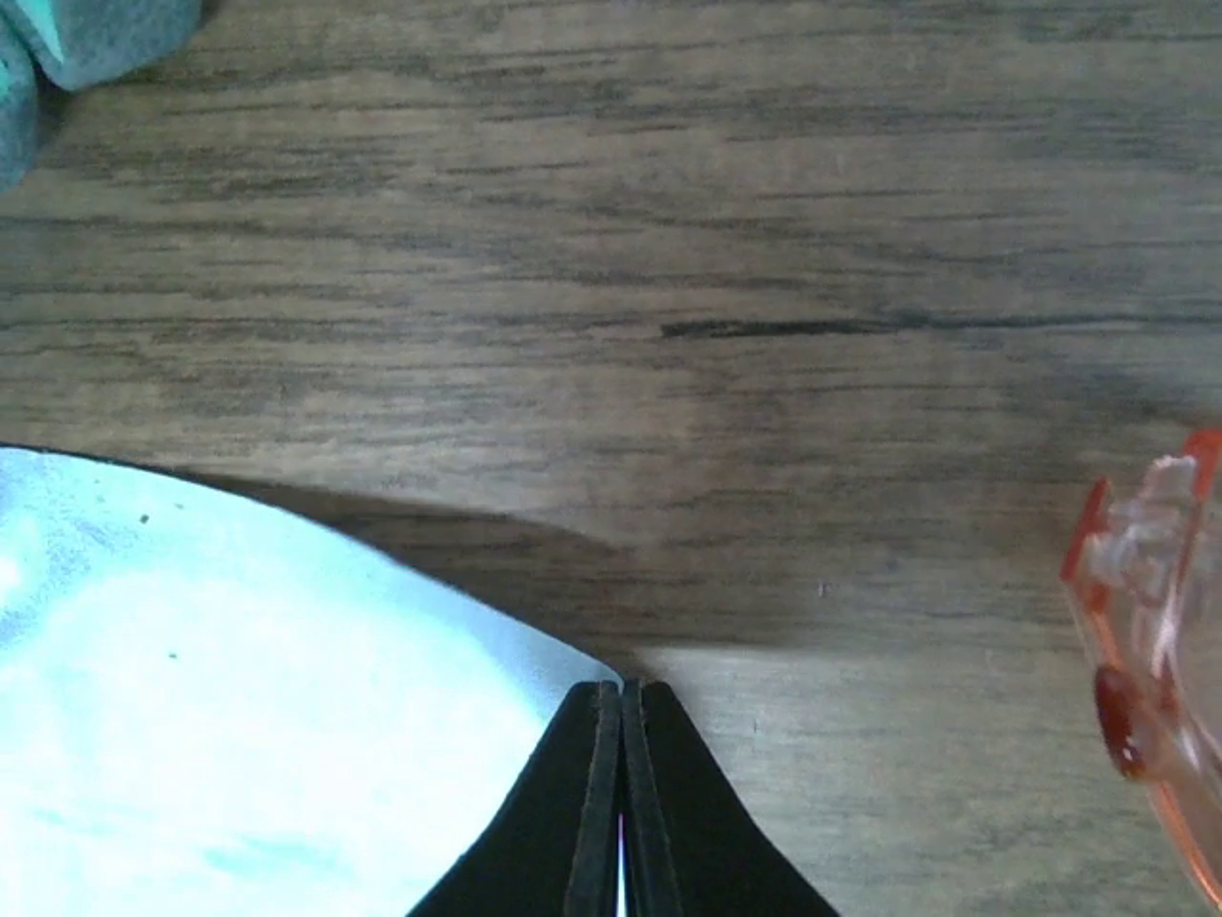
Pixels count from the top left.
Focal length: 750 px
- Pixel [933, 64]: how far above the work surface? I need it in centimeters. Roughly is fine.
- Its height is 0 centimeters.
